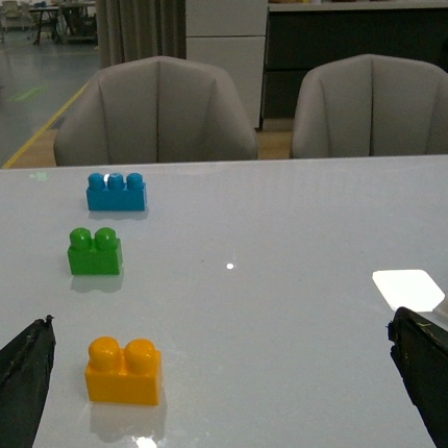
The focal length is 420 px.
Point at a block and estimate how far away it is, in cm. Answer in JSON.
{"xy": [122, 375], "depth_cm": 35.7}
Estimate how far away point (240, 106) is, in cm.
99.0
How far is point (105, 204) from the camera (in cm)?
69.7
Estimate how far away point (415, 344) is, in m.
0.089
